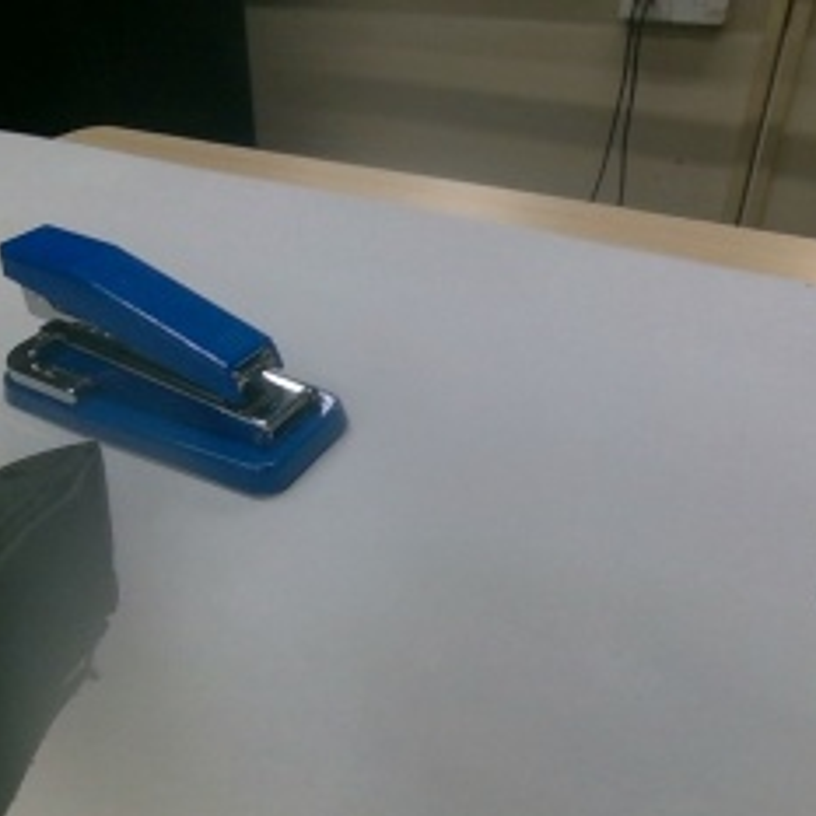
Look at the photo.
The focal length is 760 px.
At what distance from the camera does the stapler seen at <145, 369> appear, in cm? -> 26.1 centimetres
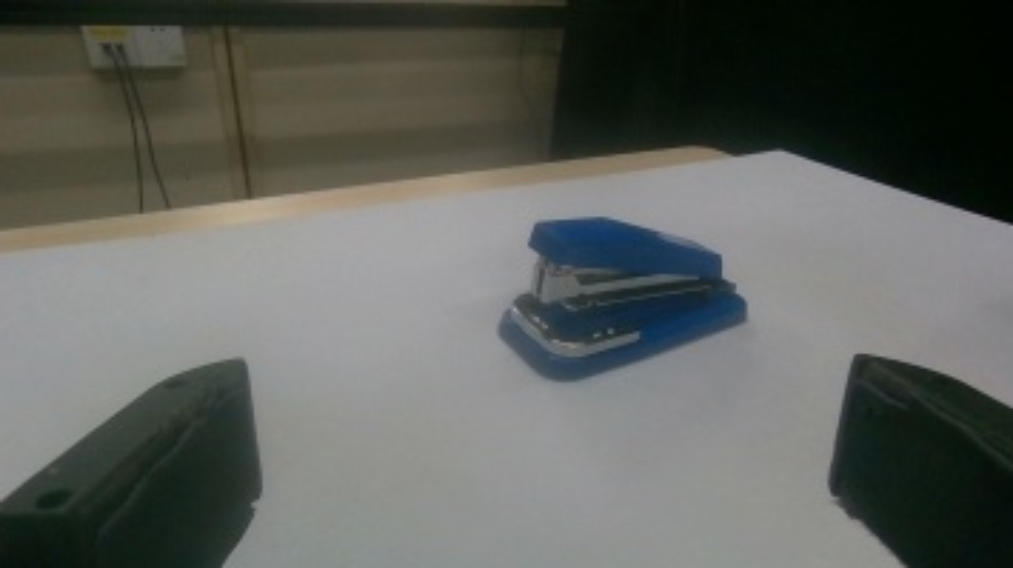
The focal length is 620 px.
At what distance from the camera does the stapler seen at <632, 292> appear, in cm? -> 30.2 centimetres
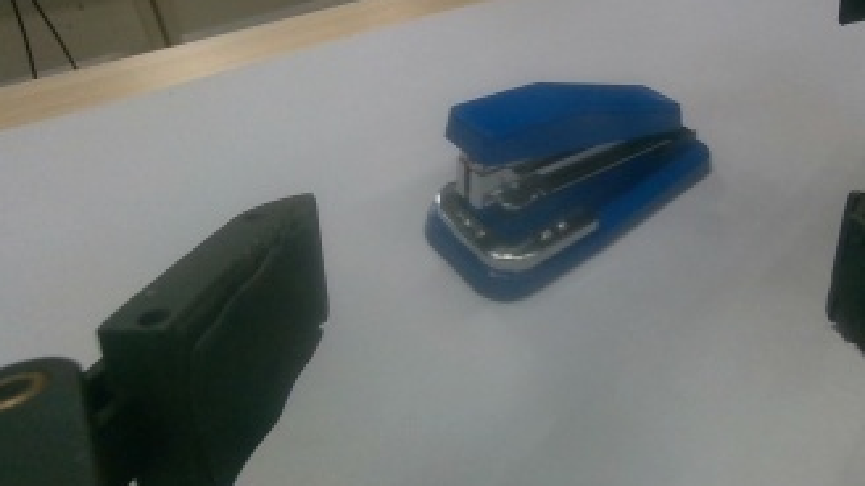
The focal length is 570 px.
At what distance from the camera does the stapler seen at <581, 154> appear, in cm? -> 22.8 centimetres
